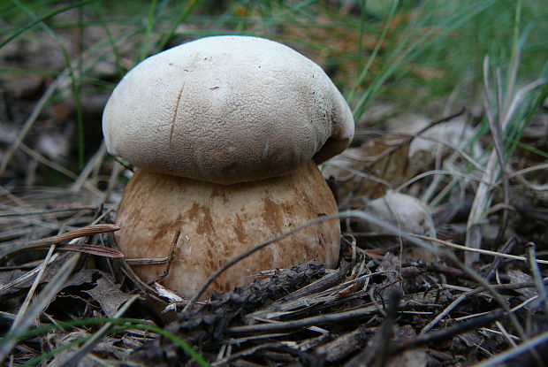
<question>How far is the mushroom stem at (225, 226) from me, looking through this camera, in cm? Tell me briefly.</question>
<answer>The mushroom stem at (225, 226) appears at a camera distance of 17.3 centimetres.</answer>
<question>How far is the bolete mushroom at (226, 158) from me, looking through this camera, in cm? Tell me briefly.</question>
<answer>The bolete mushroom at (226, 158) appears at a camera distance of 15.9 centimetres.</answer>
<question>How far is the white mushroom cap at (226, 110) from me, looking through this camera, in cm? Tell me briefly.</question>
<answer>The white mushroom cap at (226, 110) appears at a camera distance of 15.5 centimetres.</answer>
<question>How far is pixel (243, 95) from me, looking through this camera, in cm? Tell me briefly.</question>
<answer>Pixel (243, 95) appears at a camera distance of 15.6 centimetres.</answer>
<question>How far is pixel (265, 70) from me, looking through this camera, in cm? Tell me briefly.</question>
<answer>Pixel (265, 70) appears at a camera distance of 16.1 centimetres.</answer>
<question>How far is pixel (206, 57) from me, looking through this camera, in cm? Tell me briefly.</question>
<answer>Pixel (206, 57) appears at a camera distance of 16.4 centimetres.</answer>
